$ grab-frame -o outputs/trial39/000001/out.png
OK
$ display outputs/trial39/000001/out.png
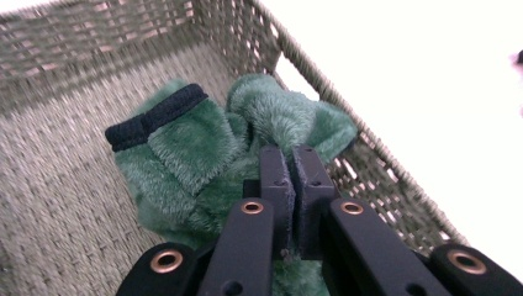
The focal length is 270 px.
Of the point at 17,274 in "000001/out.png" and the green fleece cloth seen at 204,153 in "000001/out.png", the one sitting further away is the point at 17,274 in "000001/out.png".
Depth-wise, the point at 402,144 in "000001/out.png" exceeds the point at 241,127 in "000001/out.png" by 158 mm.
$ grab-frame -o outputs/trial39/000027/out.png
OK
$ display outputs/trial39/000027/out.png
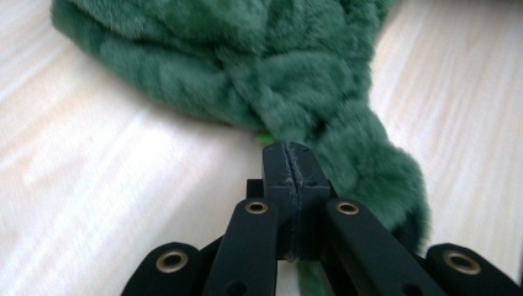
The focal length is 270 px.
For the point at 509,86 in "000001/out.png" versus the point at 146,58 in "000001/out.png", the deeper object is the point at 509,86 in "000001/out.png".
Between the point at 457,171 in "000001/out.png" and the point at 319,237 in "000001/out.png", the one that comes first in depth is the point at 319,237 in "000001/out.png".
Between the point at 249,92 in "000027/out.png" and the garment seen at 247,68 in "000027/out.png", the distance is 13 mm.
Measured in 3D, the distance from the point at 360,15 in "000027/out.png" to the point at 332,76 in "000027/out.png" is 59 mm.
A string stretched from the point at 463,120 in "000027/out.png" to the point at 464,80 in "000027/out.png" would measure 33 mm.
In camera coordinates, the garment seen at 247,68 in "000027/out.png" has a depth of 129 mm.
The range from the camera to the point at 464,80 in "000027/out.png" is 190 mm.
